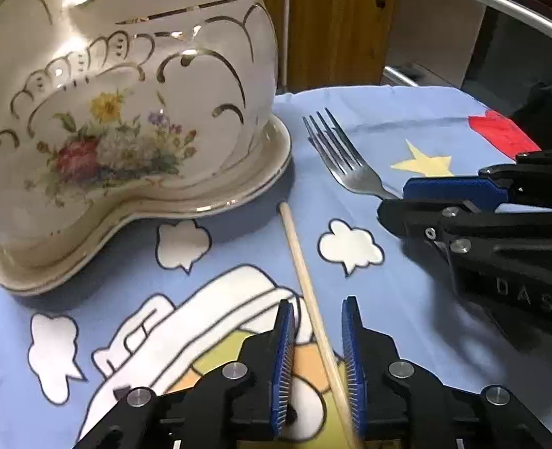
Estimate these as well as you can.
[request] What's the z-distance of the spot at pixel [143, 262] from the camera, in cm? Answer in JSON.
[reply] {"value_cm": 14.8}
[request] What's the distance to the spot at pixel [305, 258] from the camera position, in cm? Answer in JSON.
[reply] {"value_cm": 14.8}
[request] Does the camera see the spot at pixel [509, 363] at a greater distance than the spot at pixel [268, 386]? Answer in JSON.
[reply] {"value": true}
[request] Could you check which is nearer to the camera, the spot at pixel [439, 397] or the spot at pixel [335, 398]? Answer in JSON.
[reply] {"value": "spot at pixel [439, 397]"}
